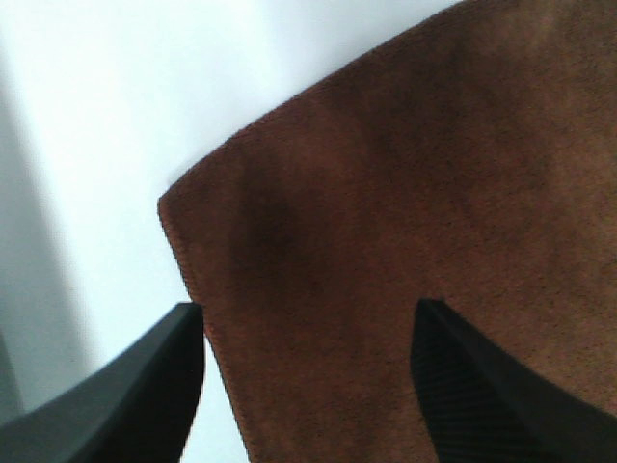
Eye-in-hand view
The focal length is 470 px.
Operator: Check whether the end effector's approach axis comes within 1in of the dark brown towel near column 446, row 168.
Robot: no
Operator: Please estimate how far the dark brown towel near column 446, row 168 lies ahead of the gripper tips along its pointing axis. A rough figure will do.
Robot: 3in
